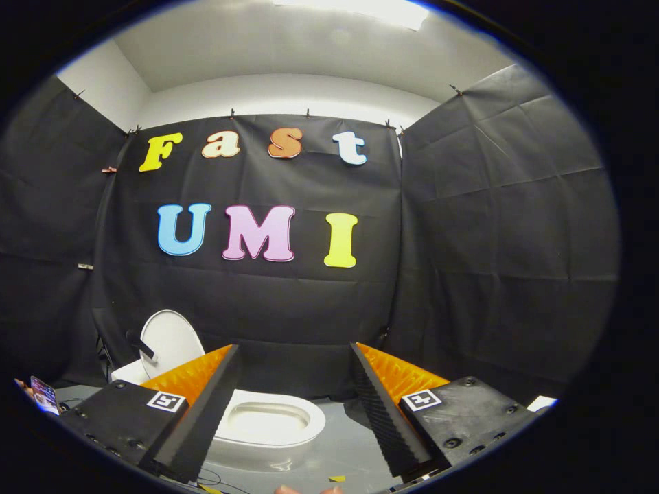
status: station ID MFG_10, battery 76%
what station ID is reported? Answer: MFG_10
I'd like the distance from the camera to the point at 425,265. I need it in centimetres. A rough figure will do. Answer: The distance from the camera to the point at 425,265 is 100 cm.
Check whether the distance from the camera to the toilet lid at 170,339 exceeds 20 cm. Yes or no? Answer: yes
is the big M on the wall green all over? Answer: No, it's pinkish purple.
I'd like the distance from the camera to the black cloth wall at 279,309. I need it in centimetres. A rough figure will do. Answer: The camera is separated from the black cloth wall at 279,309 by 104 cm.
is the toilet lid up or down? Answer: The toilet lid is up.
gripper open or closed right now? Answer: The gripper is open, with a wide gap between the jaws.
the point at 178,267 vs the point at 403,184, which is further away Answer: Comparing how far the point at 178,267 and the point at 403,184 are from the camera, the farther is the point at 403,184.
